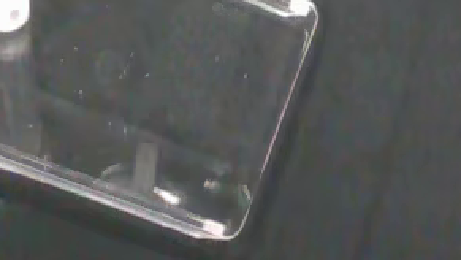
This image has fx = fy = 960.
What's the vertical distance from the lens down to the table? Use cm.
32.5

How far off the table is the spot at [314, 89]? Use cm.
0.0

